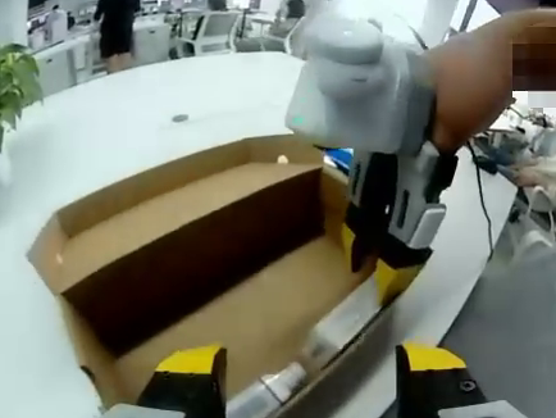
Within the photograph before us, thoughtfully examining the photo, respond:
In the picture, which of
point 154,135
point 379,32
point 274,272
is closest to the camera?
point 379,32

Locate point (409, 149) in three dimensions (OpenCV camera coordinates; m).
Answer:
(0.072, -0.034, 0.136)

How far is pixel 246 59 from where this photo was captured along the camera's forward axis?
989 mm

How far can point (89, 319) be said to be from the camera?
0.173 meters

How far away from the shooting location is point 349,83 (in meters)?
0.110

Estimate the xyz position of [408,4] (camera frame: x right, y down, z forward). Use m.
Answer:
(2.054, -3.608, 3.268)

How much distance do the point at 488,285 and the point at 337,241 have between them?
240mm

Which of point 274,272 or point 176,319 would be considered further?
point 274,272

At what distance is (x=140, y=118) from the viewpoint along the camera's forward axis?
1.734ft

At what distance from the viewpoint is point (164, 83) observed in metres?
0.700

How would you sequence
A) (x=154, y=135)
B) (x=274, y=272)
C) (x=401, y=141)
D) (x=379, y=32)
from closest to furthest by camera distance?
(x=379, y=32) → (x=401, y=141) → (x=274, y=272) → (x=154, y=135)

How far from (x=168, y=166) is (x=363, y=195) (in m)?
0.256

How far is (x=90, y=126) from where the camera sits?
0.499 m

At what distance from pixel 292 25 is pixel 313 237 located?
3312 mm

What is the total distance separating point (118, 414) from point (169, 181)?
326mm

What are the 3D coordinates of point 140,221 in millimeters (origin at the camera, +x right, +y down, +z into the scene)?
(-143, 10, 254)

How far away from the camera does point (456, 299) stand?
28.5 centimetres

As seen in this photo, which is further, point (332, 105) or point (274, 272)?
point (274, 272)

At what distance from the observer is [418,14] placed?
325.9 centimetres

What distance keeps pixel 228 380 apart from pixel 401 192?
207mm

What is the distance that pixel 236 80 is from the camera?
2.497ft

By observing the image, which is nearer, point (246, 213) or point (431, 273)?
point (246, 213)

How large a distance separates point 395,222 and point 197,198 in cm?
19.9
